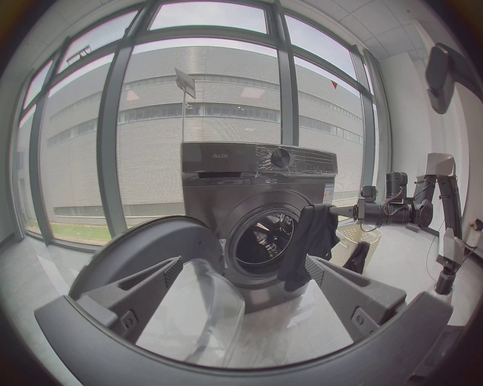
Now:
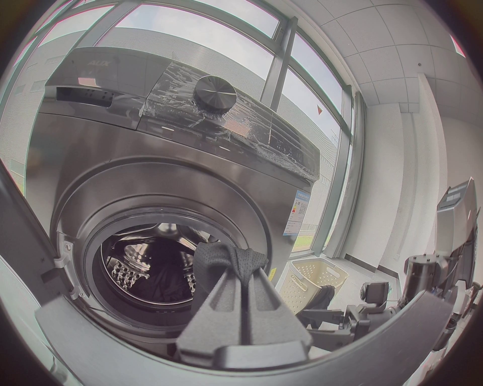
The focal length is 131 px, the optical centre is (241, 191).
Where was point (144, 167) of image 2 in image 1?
[260, 196]
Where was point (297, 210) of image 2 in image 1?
[327, 194]
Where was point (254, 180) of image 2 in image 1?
[303, 187]
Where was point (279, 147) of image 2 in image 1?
[311, 168]
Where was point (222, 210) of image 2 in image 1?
[291, 204]
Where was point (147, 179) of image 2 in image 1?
[262, 200]
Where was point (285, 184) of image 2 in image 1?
[318, 183]
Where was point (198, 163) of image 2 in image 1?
[280, 188]
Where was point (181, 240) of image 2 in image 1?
[258, 224]
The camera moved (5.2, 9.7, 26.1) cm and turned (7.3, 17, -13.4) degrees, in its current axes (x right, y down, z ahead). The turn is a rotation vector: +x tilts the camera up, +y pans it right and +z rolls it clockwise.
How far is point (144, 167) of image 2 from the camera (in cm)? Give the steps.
Same point in image 1: (260, 196)
Lens distortion: too large to triangulate
Estimated depth ≈ 14.1 cm
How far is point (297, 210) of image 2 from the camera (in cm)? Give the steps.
Same point in image 1: (327, 194)
Lens distortion: too large to triangulate
Estimated depth ≈ 29.3 cm
